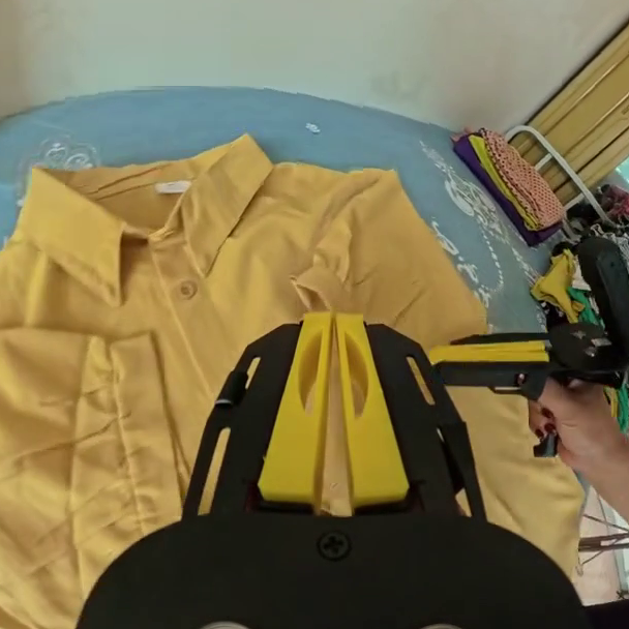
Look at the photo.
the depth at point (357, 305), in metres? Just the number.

0.269

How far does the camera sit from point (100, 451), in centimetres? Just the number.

13.9

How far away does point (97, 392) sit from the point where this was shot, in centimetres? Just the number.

15.5

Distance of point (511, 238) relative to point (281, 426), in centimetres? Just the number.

71.3

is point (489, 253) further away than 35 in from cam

no

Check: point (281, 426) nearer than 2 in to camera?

no

